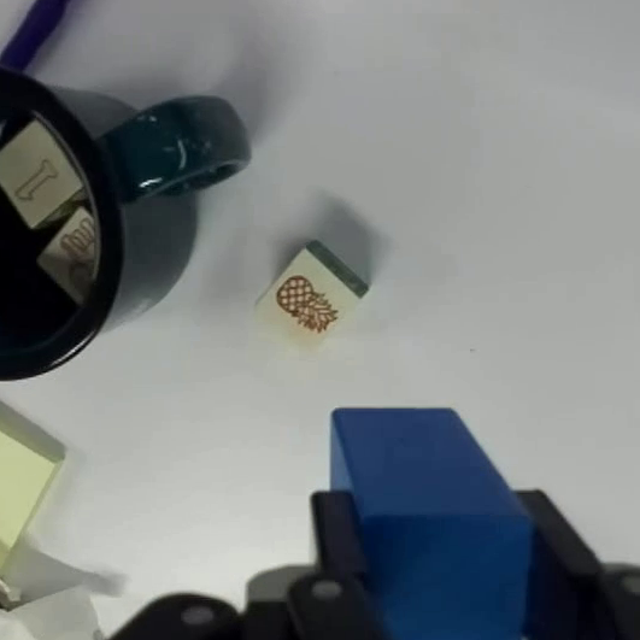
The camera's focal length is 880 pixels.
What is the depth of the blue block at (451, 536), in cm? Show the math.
Physical size ≈ 2.9 cm
Opposite edges: (359, 536), (530, 536)
Apparent size = 530 − 359 = 171 px
Distance from the camera = focal length × physical size ÷ apparent size = 880 × 2.9 ÷ 171 = 14.9 cm
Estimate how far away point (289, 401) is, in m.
0.394
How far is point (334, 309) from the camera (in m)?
0.347
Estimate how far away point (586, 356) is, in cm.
35.6
